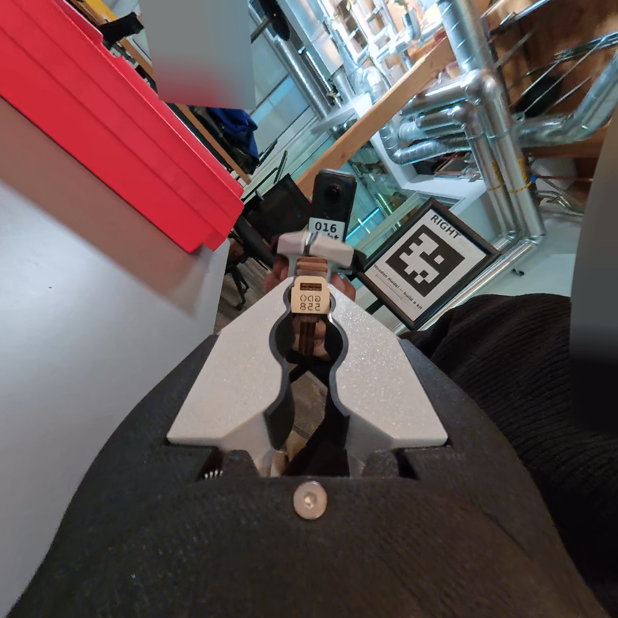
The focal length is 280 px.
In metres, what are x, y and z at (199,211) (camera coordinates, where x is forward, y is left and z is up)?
(0.356, 0.138, 0.123)

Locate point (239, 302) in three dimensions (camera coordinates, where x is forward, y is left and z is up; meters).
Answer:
(2.423, 0.595, 0.060)

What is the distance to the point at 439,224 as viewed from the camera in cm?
78.3

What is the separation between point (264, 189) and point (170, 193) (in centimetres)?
432.7

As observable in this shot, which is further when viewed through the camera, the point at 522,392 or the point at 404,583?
the point at 522,392

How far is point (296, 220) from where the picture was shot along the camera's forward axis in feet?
8.480

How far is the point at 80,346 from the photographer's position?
0.164 meters

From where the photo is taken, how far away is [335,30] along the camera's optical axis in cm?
355.0

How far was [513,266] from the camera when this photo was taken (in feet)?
8.911

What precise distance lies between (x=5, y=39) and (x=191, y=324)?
1.008 ft

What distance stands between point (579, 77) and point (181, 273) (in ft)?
11.828

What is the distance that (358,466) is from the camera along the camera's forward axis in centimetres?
24.4

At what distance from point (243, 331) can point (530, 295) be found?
1.208ft

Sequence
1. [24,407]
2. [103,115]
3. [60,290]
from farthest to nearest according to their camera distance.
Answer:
[103,115]
[60,290]
[24,407]

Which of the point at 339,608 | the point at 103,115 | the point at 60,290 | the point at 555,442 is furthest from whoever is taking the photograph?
the point at 103,115

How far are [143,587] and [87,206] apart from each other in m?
0.324

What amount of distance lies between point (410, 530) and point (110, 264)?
0.897 ft

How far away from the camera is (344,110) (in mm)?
4111

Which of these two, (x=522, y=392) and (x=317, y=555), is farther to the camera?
(x=522, y=392)

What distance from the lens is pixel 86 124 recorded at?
0.980 ft

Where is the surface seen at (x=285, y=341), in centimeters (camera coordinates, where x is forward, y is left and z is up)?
(10.3, 0.9, -1.2)

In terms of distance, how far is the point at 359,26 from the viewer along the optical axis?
3.467 m
